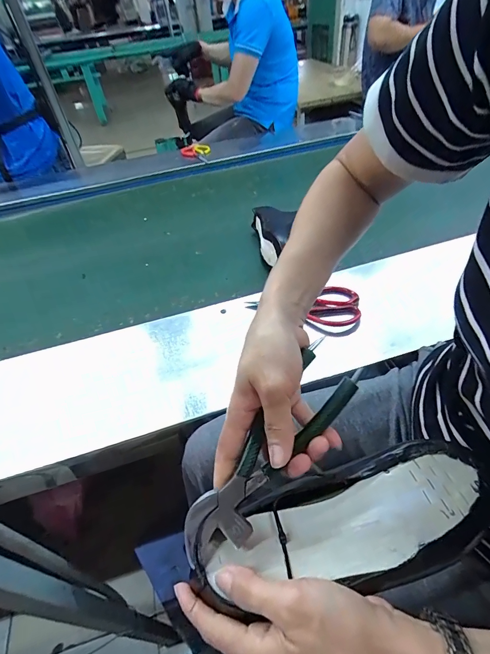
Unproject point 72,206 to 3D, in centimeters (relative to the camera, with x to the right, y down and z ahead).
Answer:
(-57.5, -40.1, 111.7)

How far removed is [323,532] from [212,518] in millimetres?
87

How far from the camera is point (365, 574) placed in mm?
238

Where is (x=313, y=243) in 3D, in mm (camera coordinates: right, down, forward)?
(65, -79, 318)

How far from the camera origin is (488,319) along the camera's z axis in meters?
0.209

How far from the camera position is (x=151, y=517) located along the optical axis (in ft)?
3.048

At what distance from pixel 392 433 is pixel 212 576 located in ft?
0.960

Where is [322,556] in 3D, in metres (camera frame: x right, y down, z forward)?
(0.057, 0.168, 0.246)

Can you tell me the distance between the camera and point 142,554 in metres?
0.822

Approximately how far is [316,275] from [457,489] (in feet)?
0.709

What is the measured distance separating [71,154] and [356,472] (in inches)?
67.50

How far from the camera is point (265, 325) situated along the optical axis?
26.3 cm

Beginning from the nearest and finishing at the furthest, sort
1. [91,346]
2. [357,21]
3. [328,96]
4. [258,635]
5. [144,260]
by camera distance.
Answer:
[258,635] < [91,346] < [144,260] < [328,96] < [357,21]

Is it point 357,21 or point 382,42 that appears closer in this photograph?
point 382,42

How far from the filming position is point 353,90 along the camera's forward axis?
188.7 centimetres

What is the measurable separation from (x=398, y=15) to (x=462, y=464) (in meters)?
1.812

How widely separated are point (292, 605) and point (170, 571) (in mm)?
749

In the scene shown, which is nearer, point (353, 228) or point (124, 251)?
point (353, 228)

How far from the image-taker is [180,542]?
2.772 feet

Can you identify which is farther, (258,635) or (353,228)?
(353,228)

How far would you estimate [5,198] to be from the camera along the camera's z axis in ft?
3.797

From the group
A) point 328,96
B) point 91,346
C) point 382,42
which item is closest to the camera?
point 91,346

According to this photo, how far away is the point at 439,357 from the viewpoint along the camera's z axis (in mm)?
442
